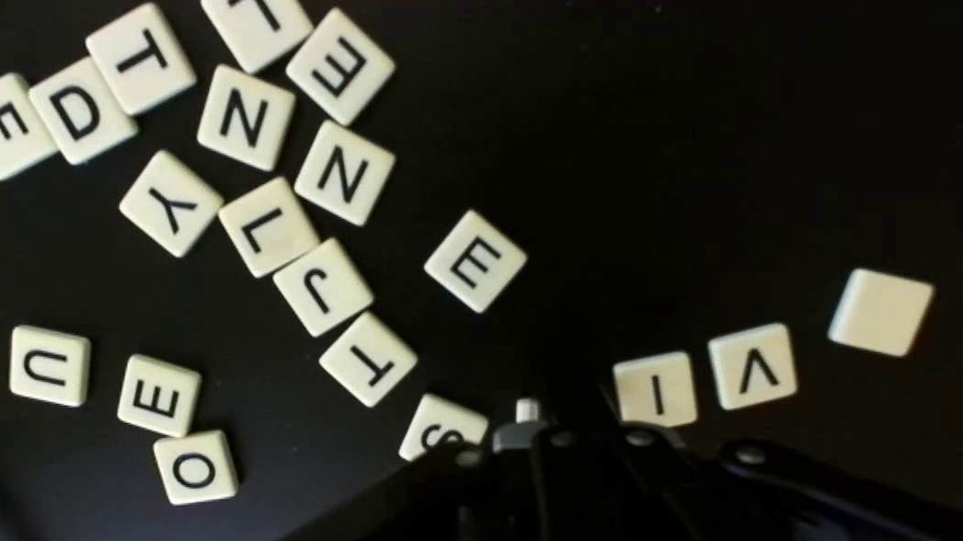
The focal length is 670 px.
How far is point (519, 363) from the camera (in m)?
0.174
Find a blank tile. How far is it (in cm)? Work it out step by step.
Position in the image: (880, 313)
Opposite edges: (839, 302), (922, 322)
Span in the image = √((922 - 839)² + (322 - 302)²) = 85 px
True span ≈ 2.1 cm
Depth = focal length · true span / span in the image = 670 · 2.1 / 85 = 16.6 cm
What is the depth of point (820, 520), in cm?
10.8
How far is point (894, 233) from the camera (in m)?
0.162
